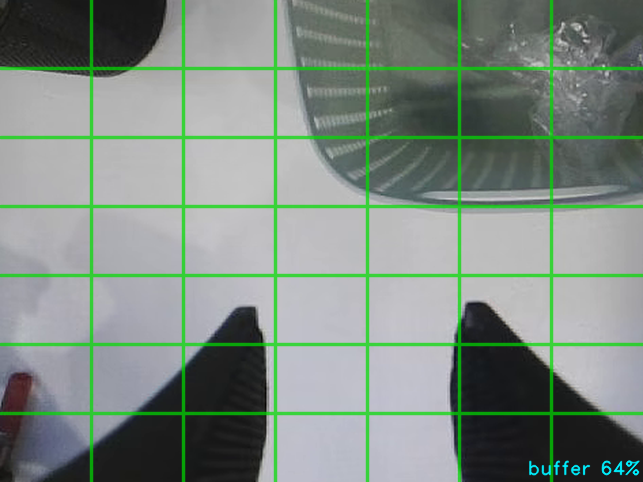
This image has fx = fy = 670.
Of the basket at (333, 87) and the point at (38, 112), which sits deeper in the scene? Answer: point at (38, 112)
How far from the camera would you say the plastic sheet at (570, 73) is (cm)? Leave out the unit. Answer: 24.2
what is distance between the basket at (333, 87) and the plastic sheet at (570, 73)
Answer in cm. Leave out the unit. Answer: 9.1
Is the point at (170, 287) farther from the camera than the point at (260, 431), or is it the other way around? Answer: point at (170, 287)
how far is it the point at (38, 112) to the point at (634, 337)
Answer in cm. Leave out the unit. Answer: 33.6
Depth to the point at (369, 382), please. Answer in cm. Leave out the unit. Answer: 34.7
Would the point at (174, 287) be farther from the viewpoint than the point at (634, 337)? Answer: yes
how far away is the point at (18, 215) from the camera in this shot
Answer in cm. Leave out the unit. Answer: 40.5
